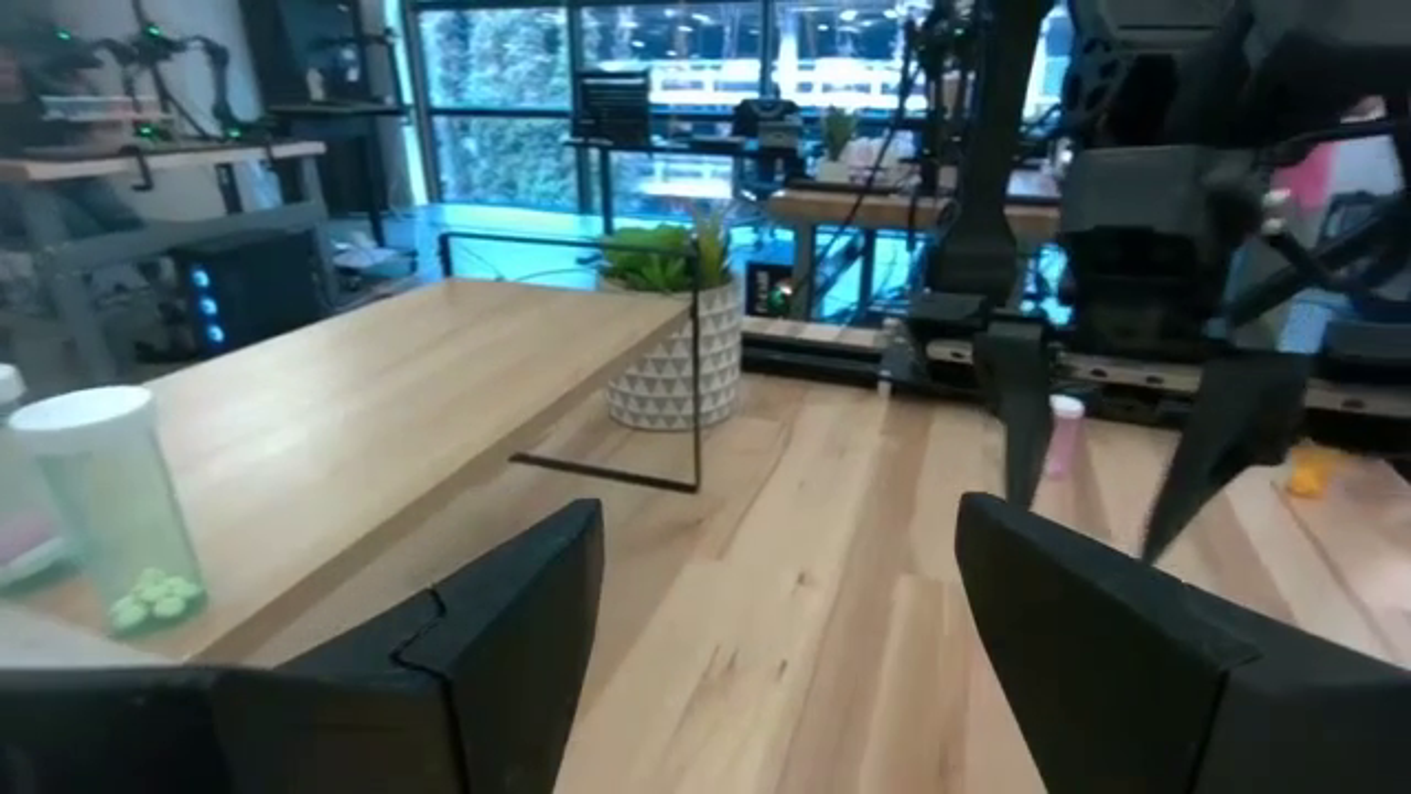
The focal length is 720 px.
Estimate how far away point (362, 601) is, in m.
0.422
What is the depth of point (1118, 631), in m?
0.070
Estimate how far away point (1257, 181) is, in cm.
22.7
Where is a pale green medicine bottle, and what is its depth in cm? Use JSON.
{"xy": [84, 431], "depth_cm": 16.6}
